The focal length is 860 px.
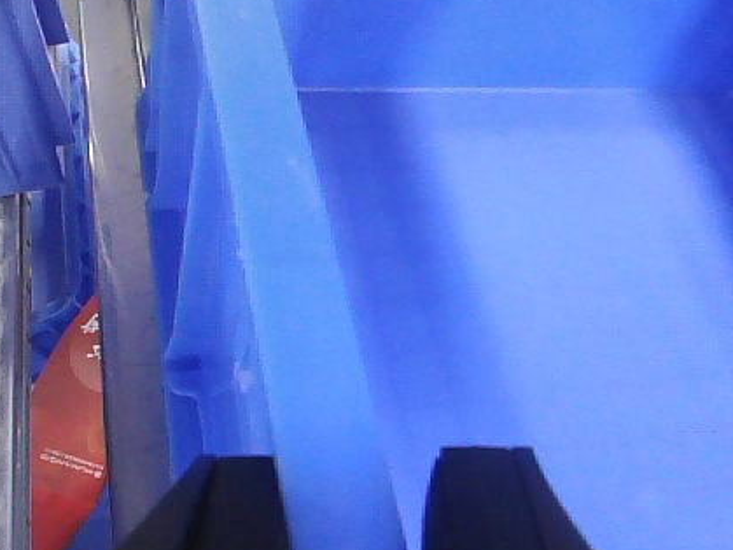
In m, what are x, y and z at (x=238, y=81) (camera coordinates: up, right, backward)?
(0.038, -0.025, -0.167)

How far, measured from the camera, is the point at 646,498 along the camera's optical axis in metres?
0.31

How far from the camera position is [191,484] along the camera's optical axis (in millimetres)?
104

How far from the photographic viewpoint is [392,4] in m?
0.34

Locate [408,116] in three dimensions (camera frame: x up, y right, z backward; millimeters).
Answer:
(70, 19, -382)

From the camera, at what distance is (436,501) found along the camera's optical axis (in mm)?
100

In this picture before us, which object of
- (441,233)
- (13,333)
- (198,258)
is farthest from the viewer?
(13,333)

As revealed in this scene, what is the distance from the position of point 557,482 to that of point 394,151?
153 mm

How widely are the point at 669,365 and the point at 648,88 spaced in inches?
5.60

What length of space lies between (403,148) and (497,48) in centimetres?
6.0

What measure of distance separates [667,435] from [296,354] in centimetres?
23.5

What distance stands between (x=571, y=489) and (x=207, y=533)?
0.735 feet

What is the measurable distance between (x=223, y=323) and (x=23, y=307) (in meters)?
0.28

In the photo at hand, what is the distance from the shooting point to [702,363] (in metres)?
0.34

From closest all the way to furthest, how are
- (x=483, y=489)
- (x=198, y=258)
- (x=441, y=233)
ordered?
1. (x=483, y=489)
2. (x=198, y=258)
3. (x=441, y=233)

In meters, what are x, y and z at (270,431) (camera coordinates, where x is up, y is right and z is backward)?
(-0.021, -0.013, -0.118)

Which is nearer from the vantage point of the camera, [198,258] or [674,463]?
[198,258]

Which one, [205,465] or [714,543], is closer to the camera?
[205,465]

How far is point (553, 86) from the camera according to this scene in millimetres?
400

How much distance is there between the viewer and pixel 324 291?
0.435ft

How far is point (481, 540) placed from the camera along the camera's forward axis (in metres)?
0.09

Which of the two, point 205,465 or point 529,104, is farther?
point 529,104

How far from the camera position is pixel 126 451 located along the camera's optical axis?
0.33 m
